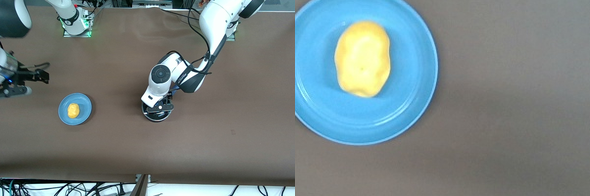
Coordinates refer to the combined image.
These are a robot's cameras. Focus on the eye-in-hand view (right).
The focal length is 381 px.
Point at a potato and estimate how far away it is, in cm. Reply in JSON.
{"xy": [363, 59], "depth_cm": 43.8}
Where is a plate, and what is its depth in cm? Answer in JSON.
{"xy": [307, 84], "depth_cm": 48.9}
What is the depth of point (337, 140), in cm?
49.7
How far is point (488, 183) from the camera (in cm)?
54.4
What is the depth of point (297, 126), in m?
0.513
